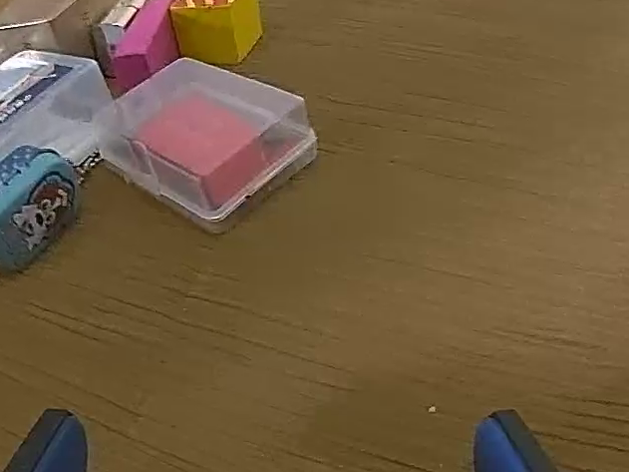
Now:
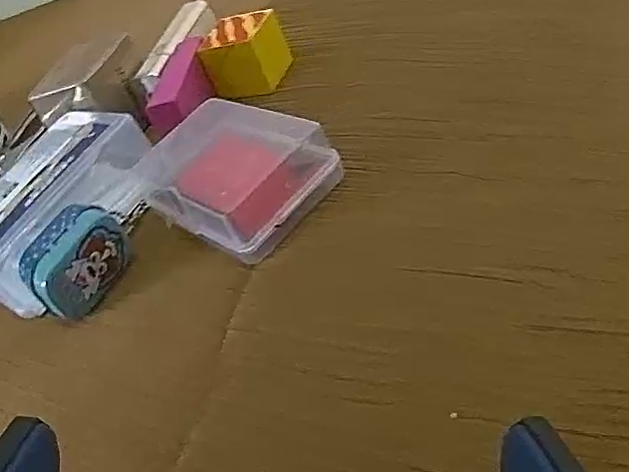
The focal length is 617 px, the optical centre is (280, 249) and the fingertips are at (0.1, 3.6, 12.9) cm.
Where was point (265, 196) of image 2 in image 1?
[239, 164]
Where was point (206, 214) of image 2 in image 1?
[177, 174]
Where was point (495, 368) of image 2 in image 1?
[458, 364]
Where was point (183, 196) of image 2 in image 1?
[151, 152]
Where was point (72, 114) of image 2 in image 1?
[29, 52]
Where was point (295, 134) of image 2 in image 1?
[272, 107]
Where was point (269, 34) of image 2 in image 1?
[247, 3]
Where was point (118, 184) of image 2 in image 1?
[70, 132]
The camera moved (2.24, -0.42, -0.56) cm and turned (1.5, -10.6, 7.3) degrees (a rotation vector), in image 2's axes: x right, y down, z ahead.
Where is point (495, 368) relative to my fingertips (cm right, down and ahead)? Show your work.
Match in image 1: (458, 364)
Lens distortion: noticeable, but triangulation still works here
Corrected for the turn = (458, 364) rotated by (-1.5, 10.6, -7.3) degrees = (607, 357)
Shift in x = 607 - 495 = 112 px
Pixels from centre = 607 - 280 = 327 px
Depth = (focal length * move right - pixels from centre * move ahead) / shift = (617 * 2.24 - 327 * (-0.56)) / 112 = (1382.08 - (-183.12)) / 112 = 1565.2 / 112 = 14.0 cm
Right of the camera ≈ 5.1 cm
Down from the camera ≈ 2.8 cm
From the fingertips = (right, down, depth) - fingertips = (5.1, 2.8, 14.0) - (0.1, 3.6, 12.9) = (5.0, -0.8, 1.1) cm
Between the fingers? no
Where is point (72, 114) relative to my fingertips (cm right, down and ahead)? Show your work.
Match in image 1: (29, 52)
Lens distortion: too large to triangulate
Depth by eye ≈ 25.8 cm
Right of the camera ≈ -9.3 cm
Down from the camera ≈ -6.0 cm
From the fingertips = (right, down, depth) - fingertips = (-9.3, -6.0, 25.8) - (0.1, 3.6, 12.9) = (-9.4, -9.6, 12.9) cm
Between the fingers? no
